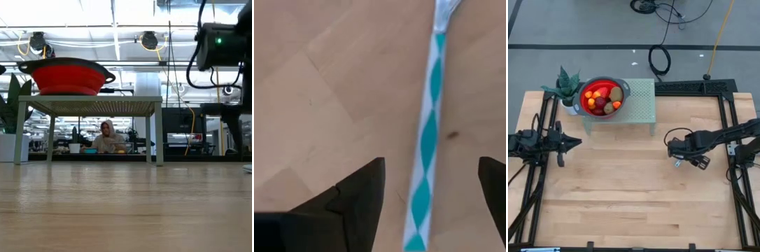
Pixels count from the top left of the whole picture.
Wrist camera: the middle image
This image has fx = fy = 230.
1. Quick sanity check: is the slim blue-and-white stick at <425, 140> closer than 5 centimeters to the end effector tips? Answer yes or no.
Yes
